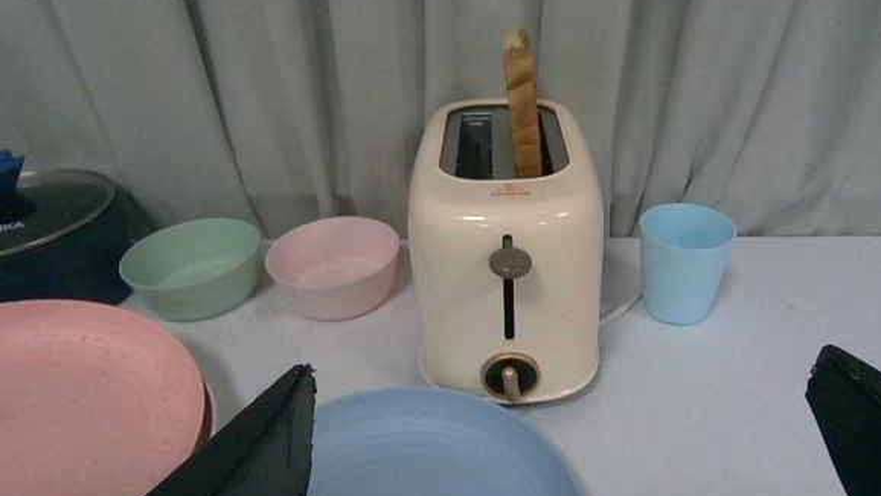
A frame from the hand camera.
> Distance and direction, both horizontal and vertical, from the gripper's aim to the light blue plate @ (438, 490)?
4.0 cm left; 25.9 cm down
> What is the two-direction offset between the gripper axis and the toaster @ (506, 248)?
0.2 cm right; 11.8 cm down
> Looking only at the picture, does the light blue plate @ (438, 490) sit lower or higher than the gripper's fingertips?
lower
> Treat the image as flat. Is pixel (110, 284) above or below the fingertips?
above
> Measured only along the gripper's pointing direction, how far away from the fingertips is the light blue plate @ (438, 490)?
17.0 cm
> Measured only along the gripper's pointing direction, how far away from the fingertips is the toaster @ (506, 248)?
23.0 cm
